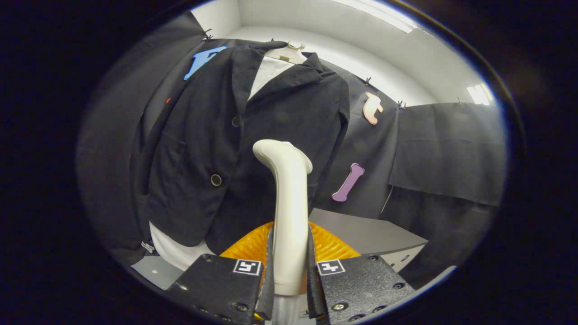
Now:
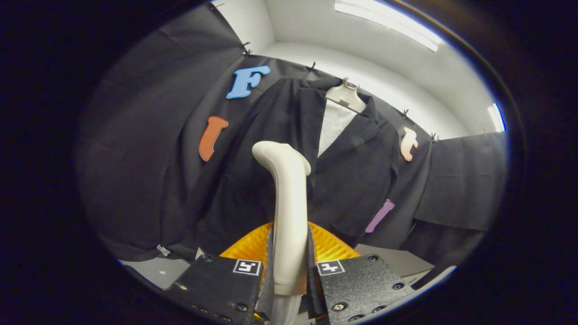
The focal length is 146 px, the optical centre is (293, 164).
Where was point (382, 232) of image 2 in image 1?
[354, 200]
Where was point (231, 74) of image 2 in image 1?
[190, 58]
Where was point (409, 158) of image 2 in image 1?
[374, 121]
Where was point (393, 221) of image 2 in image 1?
[365, 188]
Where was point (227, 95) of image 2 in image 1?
[185, 77]
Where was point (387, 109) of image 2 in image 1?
[347, 75]
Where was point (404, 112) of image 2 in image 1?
[367, 79]
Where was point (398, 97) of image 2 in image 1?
[361, 68]
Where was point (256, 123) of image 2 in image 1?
[194, 83]
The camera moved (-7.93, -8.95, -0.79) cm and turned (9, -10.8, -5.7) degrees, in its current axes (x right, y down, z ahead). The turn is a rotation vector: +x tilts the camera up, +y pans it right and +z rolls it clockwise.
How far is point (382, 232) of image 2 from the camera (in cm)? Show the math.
Same point in image 1: (354, 200)
Lens distortion: too large to triangulate
Depth by eye: about 78.6 cm
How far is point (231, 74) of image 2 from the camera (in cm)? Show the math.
Same point in image 1: (190, 58)
Lens distortion: too large to triangulate
Depth by eye: about 73.5 cm
